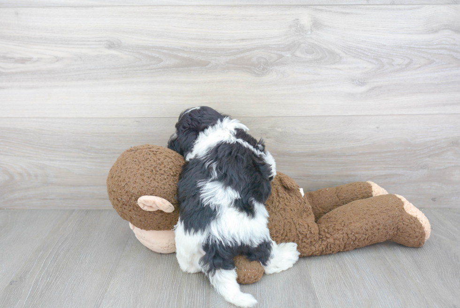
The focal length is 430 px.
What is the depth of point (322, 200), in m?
0.829
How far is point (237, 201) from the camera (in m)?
0.653
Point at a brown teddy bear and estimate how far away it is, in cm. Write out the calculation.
Position in the image: (285, 210)
Edge pixels: (107, 189), (428, 229)
Apparent span = √((428 - 107)² + (229 - 189)²) = 323 px
True span ≈ 55.0 cm
Depth = focal length × true span / apparent span = 430 × 55.0 / 323 = 73.2 cm
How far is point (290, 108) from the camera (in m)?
0.841
